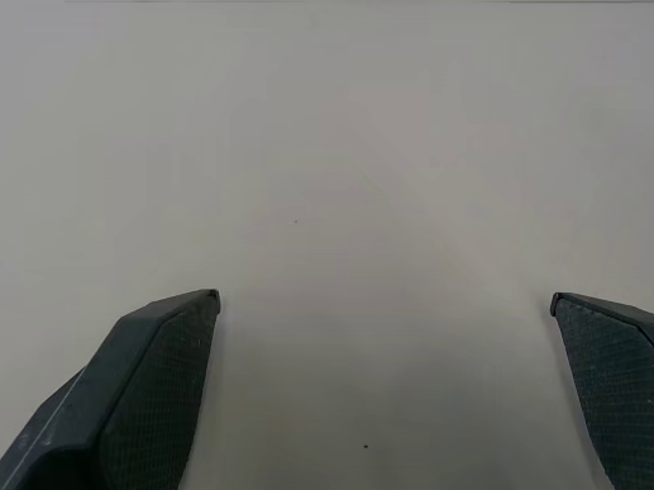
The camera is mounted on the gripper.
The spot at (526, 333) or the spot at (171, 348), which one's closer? the spot at (171, 348)
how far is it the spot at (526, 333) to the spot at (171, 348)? 0.072 m
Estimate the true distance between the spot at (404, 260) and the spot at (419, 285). 0.007 m
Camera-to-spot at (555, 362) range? 0.099 m
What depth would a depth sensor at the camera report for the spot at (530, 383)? 0.096 m
